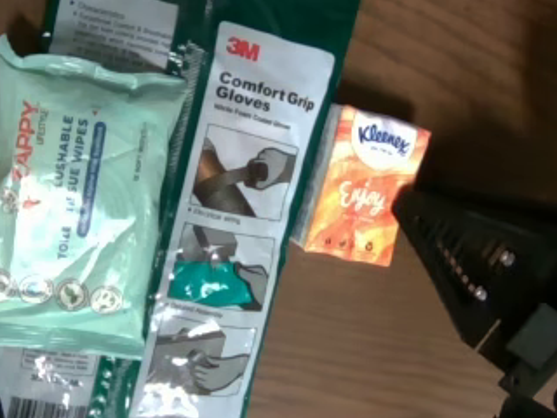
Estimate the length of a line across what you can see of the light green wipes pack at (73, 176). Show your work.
Actual size ~ 12.4 cm
Opposite edges: (43, 347), (93, 64)
Size in pixels = sqrt((93 - 43)**2 + (347 - 64)**2) = 287 px
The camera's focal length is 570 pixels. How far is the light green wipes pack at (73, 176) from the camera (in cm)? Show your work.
Distance from the camera = focal length * actual size / size in pixels = 570 * 12.4 / 287 = 24.6 cm
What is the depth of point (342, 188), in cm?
27.0
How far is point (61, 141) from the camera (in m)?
0.22
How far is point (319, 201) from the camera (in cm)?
27.2
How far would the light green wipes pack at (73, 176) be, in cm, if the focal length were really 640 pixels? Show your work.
Distance from the camera = focal length * actual size / size in pixels = 640 * 12.4 / 287 = 27.7 cm
